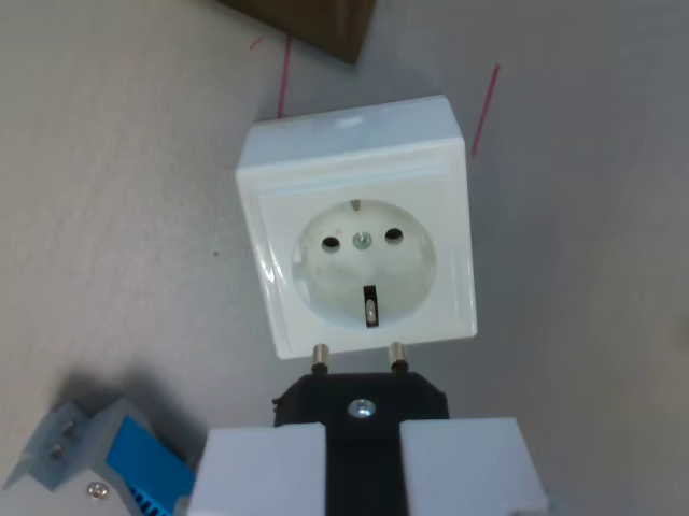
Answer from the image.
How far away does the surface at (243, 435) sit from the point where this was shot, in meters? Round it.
~0.10m
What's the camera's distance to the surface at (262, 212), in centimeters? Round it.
~17cm
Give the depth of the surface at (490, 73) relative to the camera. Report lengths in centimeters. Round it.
~21cm
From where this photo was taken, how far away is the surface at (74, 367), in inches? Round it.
~10in
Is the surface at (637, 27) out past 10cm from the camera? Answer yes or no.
yes
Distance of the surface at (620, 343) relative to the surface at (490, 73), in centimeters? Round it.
~12cm
